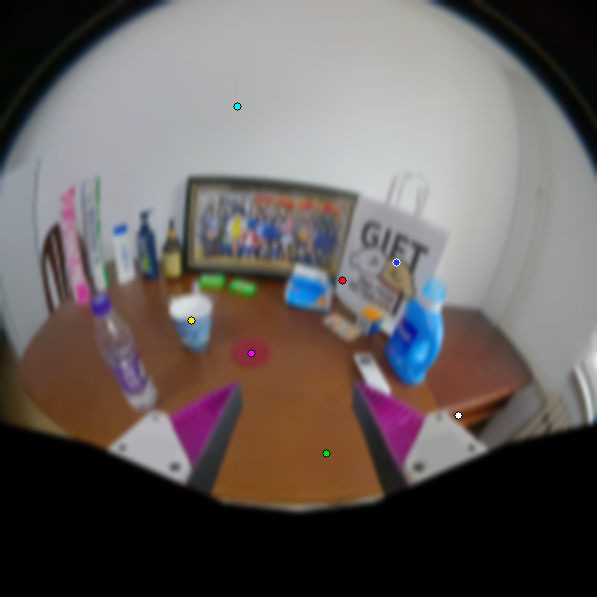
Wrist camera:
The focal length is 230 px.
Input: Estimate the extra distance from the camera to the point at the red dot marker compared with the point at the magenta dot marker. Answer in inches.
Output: Depth difference is 9.4 inches.
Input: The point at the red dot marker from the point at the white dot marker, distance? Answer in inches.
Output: Approximately 23.4 inches.
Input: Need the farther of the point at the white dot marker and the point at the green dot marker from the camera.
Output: It would be the point at the white dot marker.
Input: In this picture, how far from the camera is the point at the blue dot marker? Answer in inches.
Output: It's roughly 23.1 inches from the lens.
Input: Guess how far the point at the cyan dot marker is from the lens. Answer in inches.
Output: Estimated at 23.0 inches.
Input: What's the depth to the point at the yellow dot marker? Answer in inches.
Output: About 16.6 inches.
